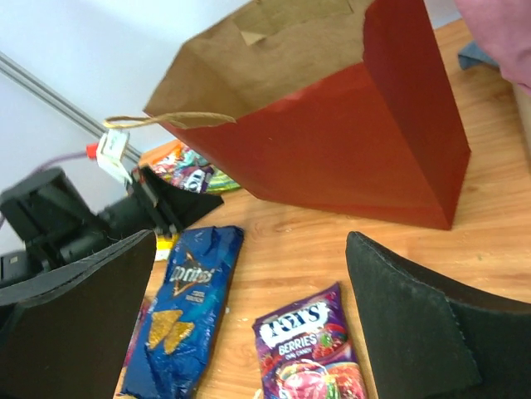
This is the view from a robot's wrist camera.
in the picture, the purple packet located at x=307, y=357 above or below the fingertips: Below
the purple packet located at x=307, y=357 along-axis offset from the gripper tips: 2 centimeters
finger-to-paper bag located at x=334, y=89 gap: 14 centimeters
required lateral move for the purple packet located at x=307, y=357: Right
